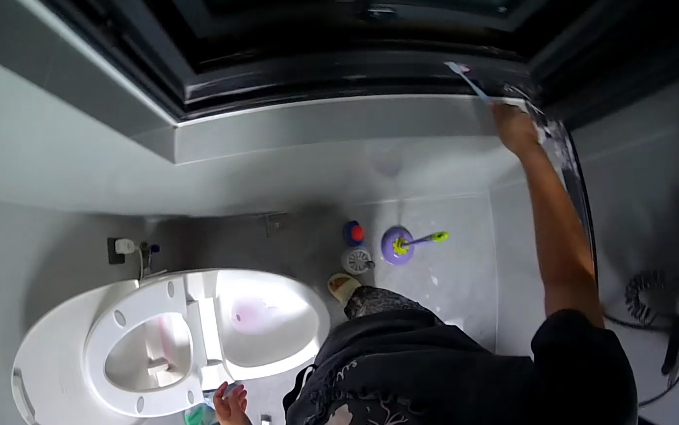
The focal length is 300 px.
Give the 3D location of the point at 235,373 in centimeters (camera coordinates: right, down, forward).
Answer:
(-34.9, 55.5, 88.9)

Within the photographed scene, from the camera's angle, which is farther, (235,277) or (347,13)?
(235,277)

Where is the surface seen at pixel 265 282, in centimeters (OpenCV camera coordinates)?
(-28.6, 27.1, 112.3)

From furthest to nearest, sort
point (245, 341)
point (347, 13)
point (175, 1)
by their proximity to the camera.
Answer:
1. point (245, 341)
2. point (347, 13)
3. point (175, 1)

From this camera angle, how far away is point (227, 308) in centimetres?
106.5

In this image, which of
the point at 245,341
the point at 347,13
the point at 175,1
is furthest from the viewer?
the point at 245,341

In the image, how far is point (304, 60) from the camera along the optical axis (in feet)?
1.453

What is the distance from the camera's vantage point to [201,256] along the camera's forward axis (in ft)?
4.114

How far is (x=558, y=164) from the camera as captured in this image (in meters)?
0.463

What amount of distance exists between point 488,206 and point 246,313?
1219mm

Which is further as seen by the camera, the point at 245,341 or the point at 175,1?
the point at 245,341

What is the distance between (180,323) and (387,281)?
2.964ft

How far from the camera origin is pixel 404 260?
136.5 cm

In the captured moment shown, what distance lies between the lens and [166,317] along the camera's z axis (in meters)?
0.786

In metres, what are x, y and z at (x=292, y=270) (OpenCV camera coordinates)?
(-0.211, 0.259, 1.327)

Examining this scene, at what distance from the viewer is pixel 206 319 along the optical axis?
86.3 centimetres

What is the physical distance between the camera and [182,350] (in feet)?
2.602

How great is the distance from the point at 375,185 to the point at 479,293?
2.498 ft

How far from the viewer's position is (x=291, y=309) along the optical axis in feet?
3.744

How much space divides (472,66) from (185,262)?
128.5 centimetres

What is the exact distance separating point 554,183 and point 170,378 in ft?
3.524

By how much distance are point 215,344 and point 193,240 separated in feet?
1.727
